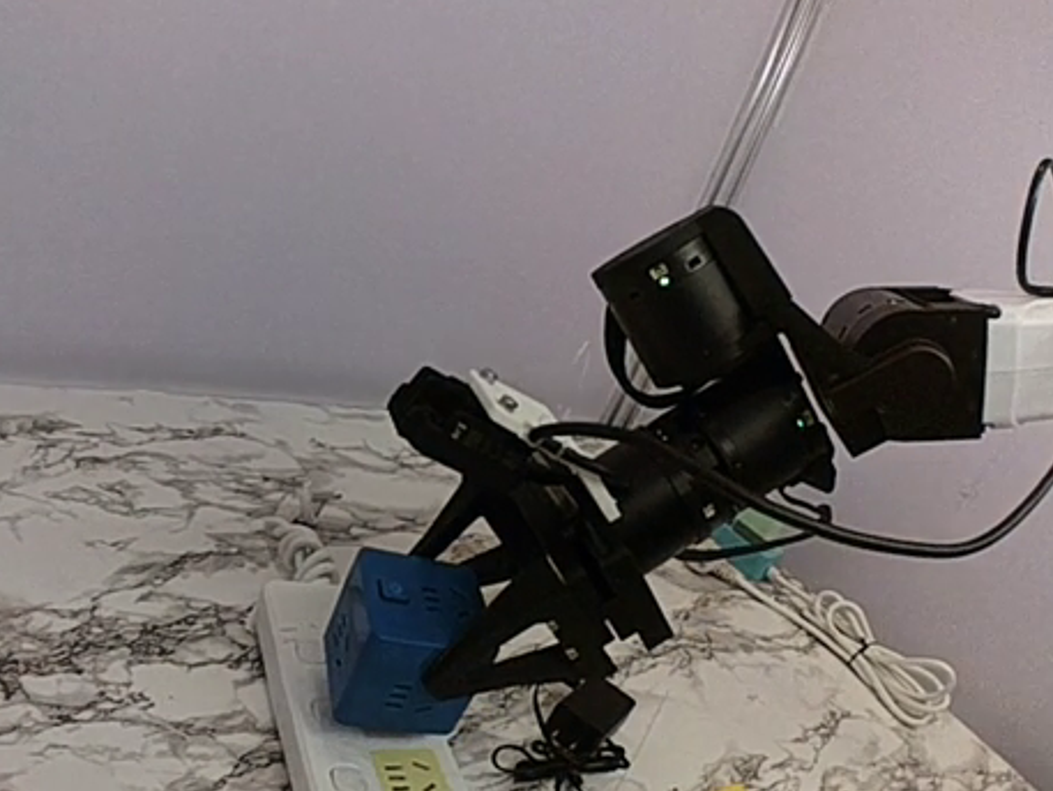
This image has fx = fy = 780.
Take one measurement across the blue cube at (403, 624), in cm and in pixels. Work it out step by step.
Actual size ≈ 8.1 cm
Endpoints: (387, 732), (413, 559)
Apparent size = √((413 - 387)² + (732 - 559)²) = 175 px
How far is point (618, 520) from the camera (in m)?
0.310
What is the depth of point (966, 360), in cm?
28.0
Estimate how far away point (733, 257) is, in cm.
30.2
